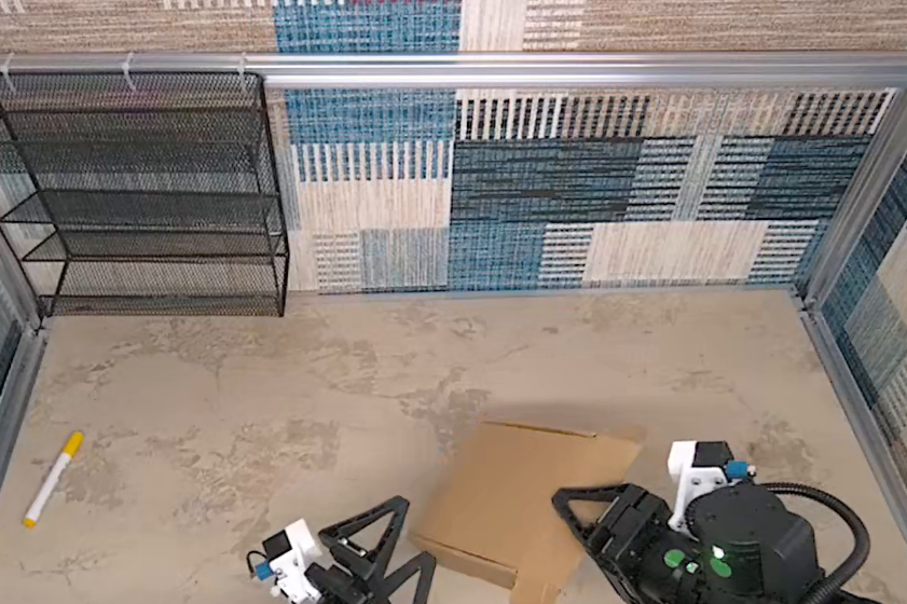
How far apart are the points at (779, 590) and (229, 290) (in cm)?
92.4
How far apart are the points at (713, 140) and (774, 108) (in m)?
0.081
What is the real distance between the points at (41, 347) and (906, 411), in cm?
120.4
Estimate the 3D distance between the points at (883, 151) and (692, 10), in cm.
34.1
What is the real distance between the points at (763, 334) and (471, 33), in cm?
61.5
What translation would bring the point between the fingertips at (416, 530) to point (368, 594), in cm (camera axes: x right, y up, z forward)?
-4.1, -3.6, -8.6
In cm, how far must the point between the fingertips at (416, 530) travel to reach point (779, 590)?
31.2
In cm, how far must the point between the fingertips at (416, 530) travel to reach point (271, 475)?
34.9
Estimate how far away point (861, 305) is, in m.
1.184
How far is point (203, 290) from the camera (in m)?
1.256
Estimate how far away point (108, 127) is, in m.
1.047
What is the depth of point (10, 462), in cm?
105.8
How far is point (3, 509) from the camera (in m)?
1.002
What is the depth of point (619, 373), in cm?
115.1
